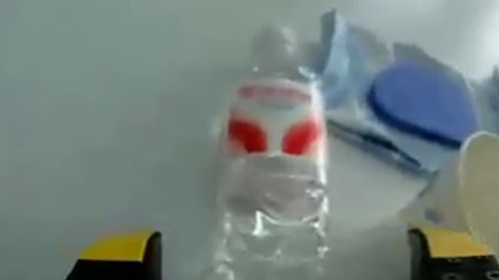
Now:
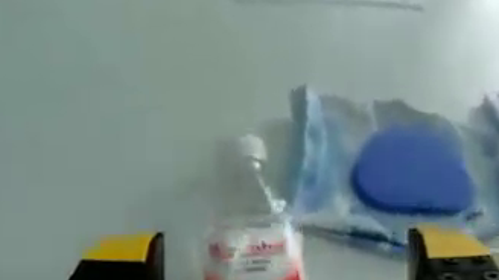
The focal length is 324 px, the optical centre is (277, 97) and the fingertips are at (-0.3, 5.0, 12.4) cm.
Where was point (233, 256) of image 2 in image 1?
[261, 94]
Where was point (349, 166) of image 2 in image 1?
[367, 82]
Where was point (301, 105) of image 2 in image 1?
[331, 24]
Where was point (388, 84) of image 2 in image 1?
[408, 38]
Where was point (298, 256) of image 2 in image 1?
[321, 118]
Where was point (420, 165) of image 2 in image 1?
[431, 97]
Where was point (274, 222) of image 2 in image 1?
[302, 79]
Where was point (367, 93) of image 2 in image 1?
[389, 37]
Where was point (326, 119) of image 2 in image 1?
[350, 45]
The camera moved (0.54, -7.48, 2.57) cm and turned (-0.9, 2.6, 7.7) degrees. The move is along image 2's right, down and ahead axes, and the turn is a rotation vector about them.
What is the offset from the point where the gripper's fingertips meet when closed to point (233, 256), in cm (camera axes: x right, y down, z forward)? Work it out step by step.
In image 1: (261, 94)
Lens distortion: too large to triangulate
Estimated depth ≈ 13.5 cm
Right of the camera ≈ -2.0 cm
Down from the camera ≈ 7.3 cm
Offset = (right, down, depth) - fingertips = (-2.0, 7.3, 13.5) - (-0.3, 5.0, 12.4) = (-1.7, 2.3, 1.1) cm
Would closing now pinch that exact spot? no
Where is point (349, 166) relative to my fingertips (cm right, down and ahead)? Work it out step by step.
In image 1: (367, 82)
Lens distortion: small
Without the rotation = (367, 82) rotated by (0.9, -2.6, -7.7) degrees = (348, 66)
Shift in y = 66 - 166 = -100 px
Pixels from centre = 66 - 97 = -31 px
Depth = (focal length · move down - pixels from centre · move ahead) / shift = (324 · (-7.48) - (-31) · 2.57) / (-100) = (-2423.52 - (-79.67)) / (-100) = -2343.85 / (-100) = 23.4 cm
Right of the camera ≈ 5.3 cm
Down from the camera ≈ 5.2 cm
Offset = (right, down, depth) - fingertips = (5.3, 5.2, 23.4) - (-0.3, 5.0, 12.4) = (5.6, 0.2, 11.0) cm
Would closing now pinch that exact spot? no
